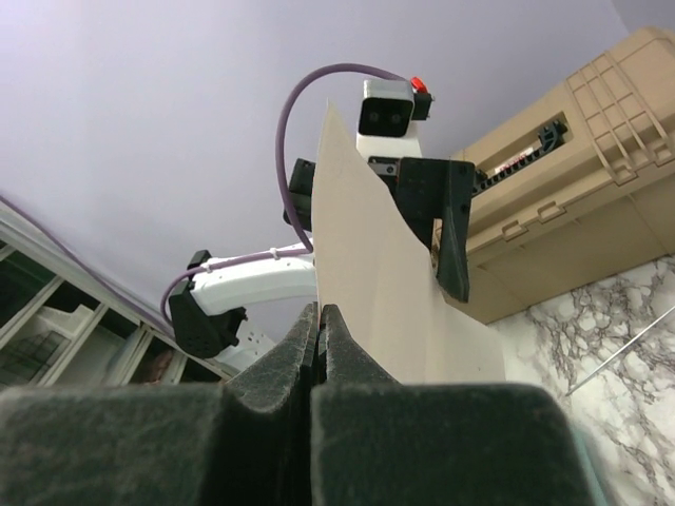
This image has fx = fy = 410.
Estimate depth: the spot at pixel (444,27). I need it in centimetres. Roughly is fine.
About 71 centimetres.
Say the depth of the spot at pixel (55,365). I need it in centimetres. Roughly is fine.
It's 232 centimetres away.
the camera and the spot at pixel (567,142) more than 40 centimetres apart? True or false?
true
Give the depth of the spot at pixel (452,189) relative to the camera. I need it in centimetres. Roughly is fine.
About 33 centimetres from the camera.
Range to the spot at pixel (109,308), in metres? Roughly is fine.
About 2.85 metres from the camera.
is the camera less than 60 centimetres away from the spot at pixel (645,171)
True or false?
true
